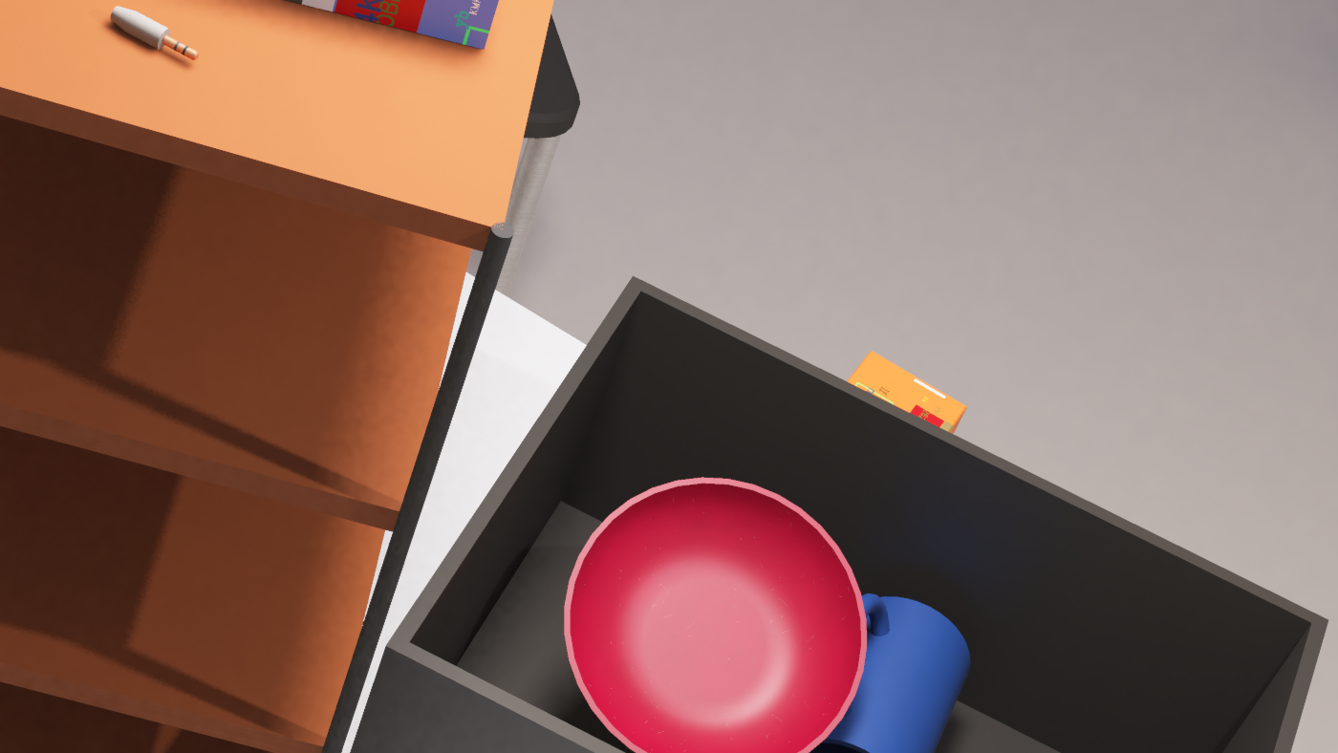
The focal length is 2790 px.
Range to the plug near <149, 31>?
3.3 feet

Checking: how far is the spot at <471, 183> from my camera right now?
3.3 feet

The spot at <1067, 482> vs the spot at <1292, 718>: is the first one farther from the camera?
yes

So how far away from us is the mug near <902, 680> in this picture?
4.8 feet

